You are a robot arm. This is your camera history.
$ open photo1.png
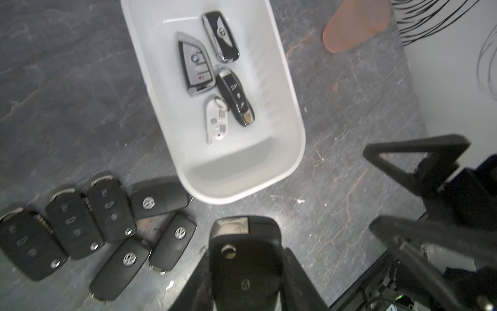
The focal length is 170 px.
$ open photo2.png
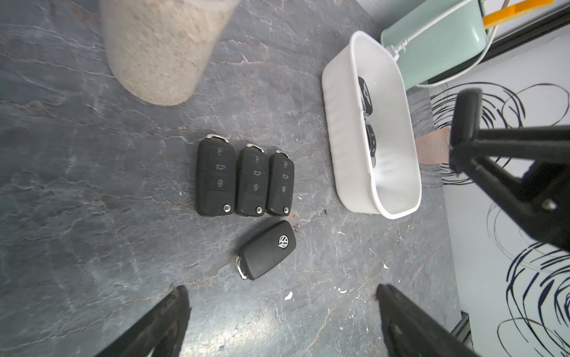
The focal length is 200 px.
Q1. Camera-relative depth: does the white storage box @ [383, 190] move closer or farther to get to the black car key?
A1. Closer.

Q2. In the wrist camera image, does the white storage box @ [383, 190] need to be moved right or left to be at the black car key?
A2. Left.

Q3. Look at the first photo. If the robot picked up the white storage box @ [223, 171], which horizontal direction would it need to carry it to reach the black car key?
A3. Left.

